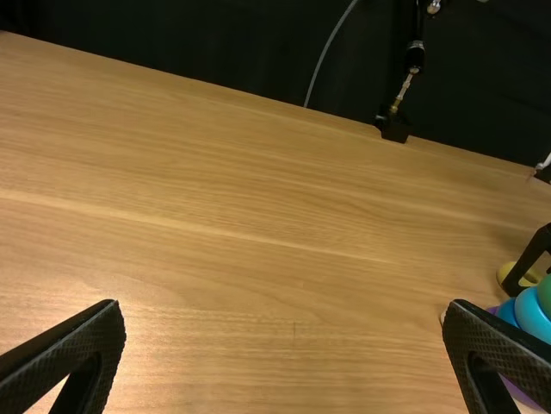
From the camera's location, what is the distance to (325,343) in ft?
0.821

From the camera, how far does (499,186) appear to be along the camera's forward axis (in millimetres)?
566

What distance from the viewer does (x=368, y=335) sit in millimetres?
267

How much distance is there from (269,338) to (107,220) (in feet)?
0.550

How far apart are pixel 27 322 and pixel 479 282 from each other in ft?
1.310

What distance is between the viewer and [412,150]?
58.5 cm

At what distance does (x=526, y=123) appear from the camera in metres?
0.727

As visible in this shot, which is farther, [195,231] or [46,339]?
[195,231]

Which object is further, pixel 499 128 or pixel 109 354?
pixel 499 128

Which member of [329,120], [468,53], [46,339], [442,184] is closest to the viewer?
[46,339]

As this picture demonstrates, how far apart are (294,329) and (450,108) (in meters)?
0.649

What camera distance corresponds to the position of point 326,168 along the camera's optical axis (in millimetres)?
454

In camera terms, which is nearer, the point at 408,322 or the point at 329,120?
the point at 408,322

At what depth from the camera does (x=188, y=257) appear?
27.9 centimetres

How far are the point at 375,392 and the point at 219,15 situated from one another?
1.959ft

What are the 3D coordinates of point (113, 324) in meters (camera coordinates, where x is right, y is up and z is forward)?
(-0.038, -0.027, 0.077)

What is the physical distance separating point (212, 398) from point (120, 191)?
20.5cm

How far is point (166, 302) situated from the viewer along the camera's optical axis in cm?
24.2

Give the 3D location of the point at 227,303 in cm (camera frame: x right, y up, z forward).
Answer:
(-3.8, -7.4, 25.5)

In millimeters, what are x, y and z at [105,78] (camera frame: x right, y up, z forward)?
(-250, 184, 483)

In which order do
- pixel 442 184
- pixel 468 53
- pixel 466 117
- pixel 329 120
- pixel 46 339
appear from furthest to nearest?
pixel 466 117 > pixel 468 53 > pixel 329 120 > pixel 442 184 > pixel 46 339

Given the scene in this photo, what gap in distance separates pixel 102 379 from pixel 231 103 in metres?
0.502

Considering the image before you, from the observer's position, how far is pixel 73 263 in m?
0.245
